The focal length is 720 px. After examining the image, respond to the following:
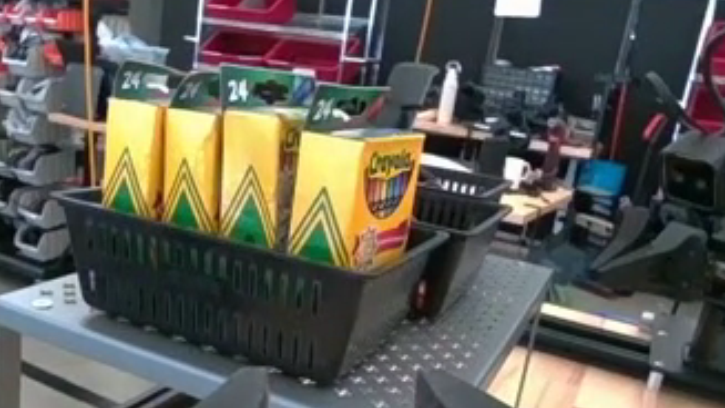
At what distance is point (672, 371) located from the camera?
2.333ft

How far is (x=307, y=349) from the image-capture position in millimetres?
277

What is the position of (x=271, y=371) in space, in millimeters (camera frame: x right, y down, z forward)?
(-38, 69, 289)

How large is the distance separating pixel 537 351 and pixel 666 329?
0.161 m

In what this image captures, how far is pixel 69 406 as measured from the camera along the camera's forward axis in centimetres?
203.3

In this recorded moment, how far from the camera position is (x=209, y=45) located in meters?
4.829

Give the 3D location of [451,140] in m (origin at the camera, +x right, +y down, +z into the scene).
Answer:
(0.423, -0.302, 3.681)

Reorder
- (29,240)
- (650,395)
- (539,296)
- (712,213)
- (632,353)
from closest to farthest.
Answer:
(539,296)
(712,213)
(650,395)
(632,353)
(29,240)

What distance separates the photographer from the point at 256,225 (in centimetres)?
29.6

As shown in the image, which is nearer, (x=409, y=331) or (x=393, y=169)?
(x=393, y=169)

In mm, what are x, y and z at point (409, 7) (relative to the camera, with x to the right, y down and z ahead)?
(267, -1204, 4667)

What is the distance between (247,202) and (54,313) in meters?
0.108

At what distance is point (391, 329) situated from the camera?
0.339m

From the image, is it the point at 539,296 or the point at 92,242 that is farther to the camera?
the point at 539,296

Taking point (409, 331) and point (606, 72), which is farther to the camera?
point (606, 72)

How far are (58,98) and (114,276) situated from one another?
262.1cm

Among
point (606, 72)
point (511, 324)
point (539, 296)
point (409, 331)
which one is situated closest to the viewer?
point (409, 331)

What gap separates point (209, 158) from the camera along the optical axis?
0.299 m

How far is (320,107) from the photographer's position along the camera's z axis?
29.0cm

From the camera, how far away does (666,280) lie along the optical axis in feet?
1.917

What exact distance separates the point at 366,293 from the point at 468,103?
377.5cm

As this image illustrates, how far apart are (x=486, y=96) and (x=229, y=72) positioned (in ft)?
11.699

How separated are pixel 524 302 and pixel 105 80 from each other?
2.412 meters
